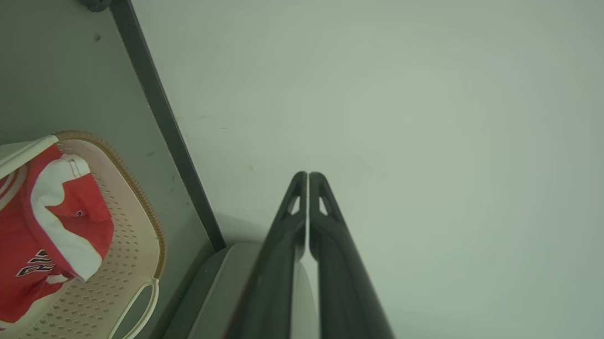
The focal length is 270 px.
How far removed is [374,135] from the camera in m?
0.600

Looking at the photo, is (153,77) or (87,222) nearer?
(87,222)

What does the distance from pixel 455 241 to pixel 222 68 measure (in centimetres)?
74.5

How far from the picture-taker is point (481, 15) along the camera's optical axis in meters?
0.444

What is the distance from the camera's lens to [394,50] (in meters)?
0.498

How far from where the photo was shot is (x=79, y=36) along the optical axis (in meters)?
0.472

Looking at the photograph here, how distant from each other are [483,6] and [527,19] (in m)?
0.079

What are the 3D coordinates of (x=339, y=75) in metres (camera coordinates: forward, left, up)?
(0.538, -0.076, 0.191)

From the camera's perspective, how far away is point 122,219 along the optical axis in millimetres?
454

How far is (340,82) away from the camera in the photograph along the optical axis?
1.787 feet

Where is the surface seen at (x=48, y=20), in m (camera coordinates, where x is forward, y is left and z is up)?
(0.420, 0.417, 0.246)

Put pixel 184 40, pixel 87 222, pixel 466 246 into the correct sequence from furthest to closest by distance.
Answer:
pixel 466 246, pixel 184 40, pixel 87 222

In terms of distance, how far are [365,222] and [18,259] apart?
26.86 inches

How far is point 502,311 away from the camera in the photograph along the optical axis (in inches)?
33.78

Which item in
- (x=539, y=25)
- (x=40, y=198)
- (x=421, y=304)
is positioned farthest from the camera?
(x=421, y=304)

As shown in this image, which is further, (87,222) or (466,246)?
(466,246)

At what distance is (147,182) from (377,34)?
599mm

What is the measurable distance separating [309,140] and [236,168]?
0.215 meters

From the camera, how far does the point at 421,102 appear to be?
1.782ft

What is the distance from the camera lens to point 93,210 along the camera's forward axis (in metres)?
0.376

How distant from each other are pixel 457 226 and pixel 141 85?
34.10 inches

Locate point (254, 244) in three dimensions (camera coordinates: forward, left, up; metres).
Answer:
(0.847, 0.149, -0.238)

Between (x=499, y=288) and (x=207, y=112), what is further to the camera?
(x=499, y=288)
